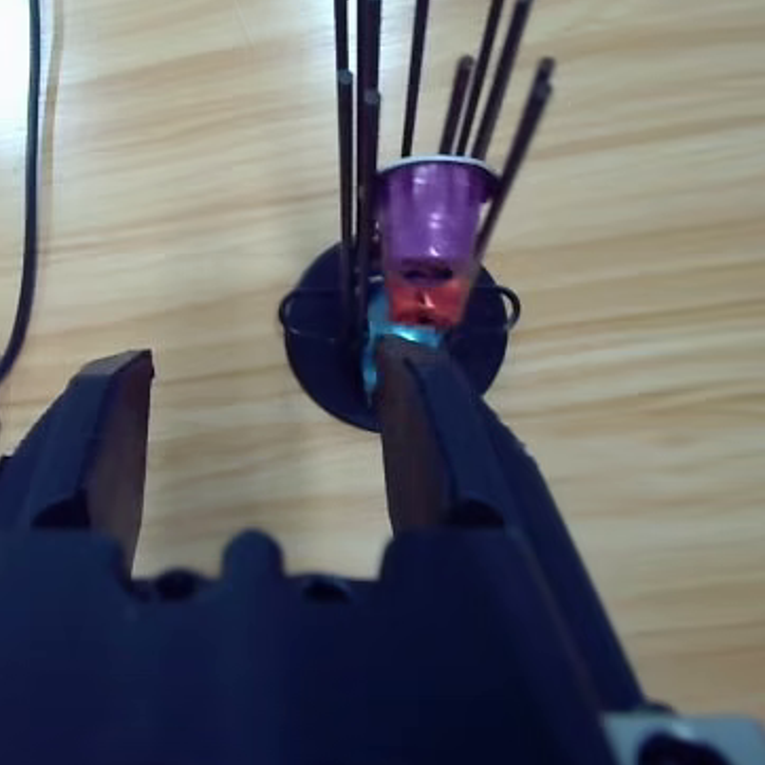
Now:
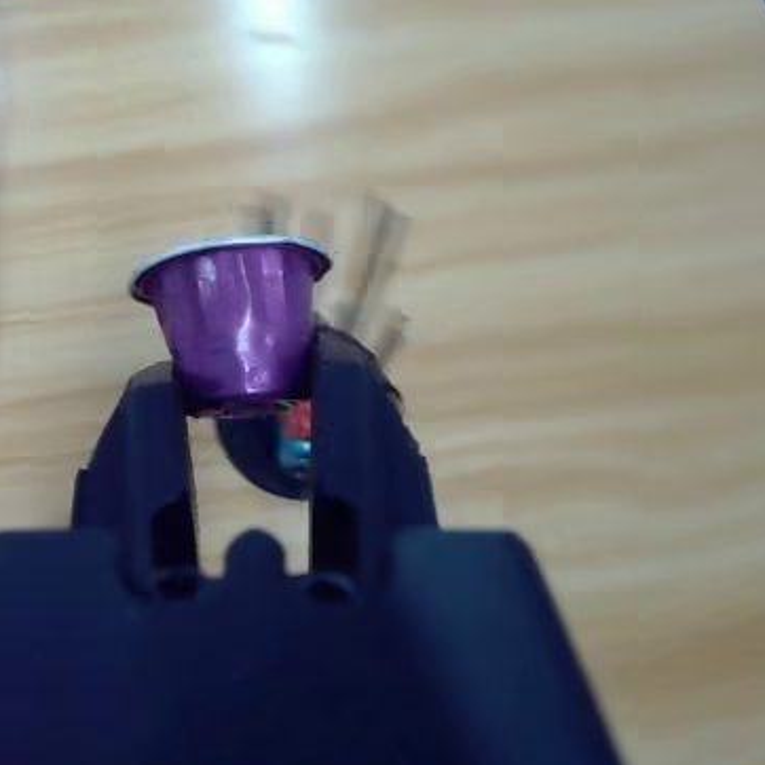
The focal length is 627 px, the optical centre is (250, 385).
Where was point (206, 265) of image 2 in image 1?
moved
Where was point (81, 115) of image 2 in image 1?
[147, 21]
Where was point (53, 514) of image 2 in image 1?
hidden
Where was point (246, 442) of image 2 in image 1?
[326, 376]
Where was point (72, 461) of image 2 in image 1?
hidden
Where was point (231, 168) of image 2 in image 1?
[314, 65]
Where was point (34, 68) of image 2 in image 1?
out of view
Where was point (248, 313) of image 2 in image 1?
moved
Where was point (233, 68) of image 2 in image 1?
out of view
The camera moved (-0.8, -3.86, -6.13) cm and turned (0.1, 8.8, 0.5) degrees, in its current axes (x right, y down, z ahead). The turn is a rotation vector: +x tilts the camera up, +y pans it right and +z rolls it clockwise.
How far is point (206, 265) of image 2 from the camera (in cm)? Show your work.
In image 1: it moved, so can't triangulate
Estimated depth ≈ 10.8 cm
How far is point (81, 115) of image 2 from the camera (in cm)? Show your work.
In image 1: (147, 21)
Lens distortion: small
Without the rotation = (147, 21) rotated by (-0.1, -8.8, -0.5) degrees = (42, 10)
Shift in y = 10 - 115 = -105 px
Pixels from centre = 10 - 385 = -375 px
Depth = (focal length × move down - pixels from centre × move ahead) / shift = (627 × (-3.86) - (-375) × (-6.13)) / (-105) = (-2420.22 - 2298.75) / (-105) = -4718.97 / (-105) = 44.9 cm
